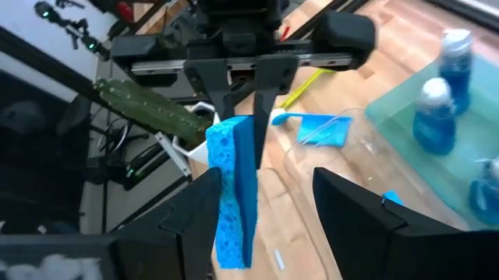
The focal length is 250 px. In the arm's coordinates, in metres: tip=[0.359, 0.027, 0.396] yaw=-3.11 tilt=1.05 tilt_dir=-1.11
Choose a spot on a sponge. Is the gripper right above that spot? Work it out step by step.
Sponge: at (235, 195)
Spot straight below the gripper: (409, 261)
Error right in the image: about -0.013 m
Error up in the image: about -0.006 m (measured in the arm's xy plane; from this camera angle, the point appears above the landing spot)
Image right, in the arm's axes = (cos(yaw), sin(yaw)) = (cos(-3.11), sin(-3.11)) = (-1.000, -0.032)
Image up, in the arm's axes = (-sin(yaw), cos(yaw)) = (0.032, -1.000)
Move = error right * image right + error up * image up = -0.013 * (-1.000, -0.032) + (-0.006) * (0.032, -1.000) = (0.013, 0.006) m
New position = tip + move = (0.359, 0.027) + (0.013, 0.006) = (0.372, 0.033) m
Length of the move = sqrt(0.013^2 + 0.006^2) = 0.014 m
Lined up (within 0.02 m)? 0.014 < 0.02, so yes
